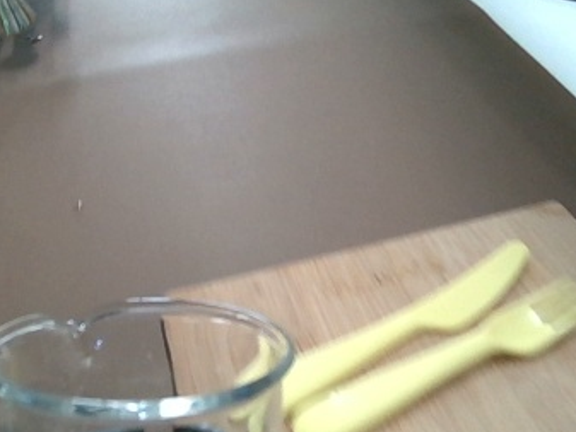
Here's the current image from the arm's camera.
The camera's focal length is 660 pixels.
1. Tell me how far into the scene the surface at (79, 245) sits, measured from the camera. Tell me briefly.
0.417 m, roughly.
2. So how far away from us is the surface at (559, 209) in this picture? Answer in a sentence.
Its depth is about 0.404 m.
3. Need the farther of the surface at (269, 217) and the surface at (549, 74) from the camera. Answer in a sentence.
That's the surface at (549, 74).
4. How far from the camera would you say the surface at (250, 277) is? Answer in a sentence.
The depth is 0.370 m.
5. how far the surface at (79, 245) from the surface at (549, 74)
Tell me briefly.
About 0.384 m apart.
